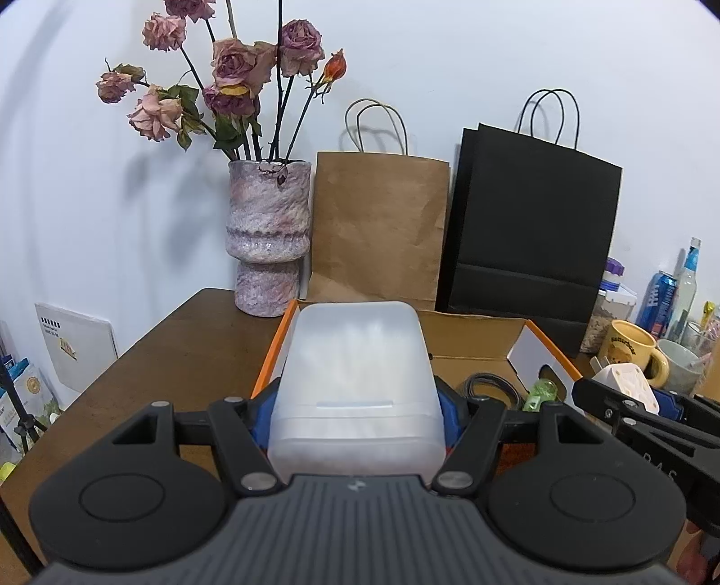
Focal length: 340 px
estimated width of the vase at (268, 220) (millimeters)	127
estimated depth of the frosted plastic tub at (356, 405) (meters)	0.10
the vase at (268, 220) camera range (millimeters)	447
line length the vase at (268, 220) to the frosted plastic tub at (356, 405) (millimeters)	391
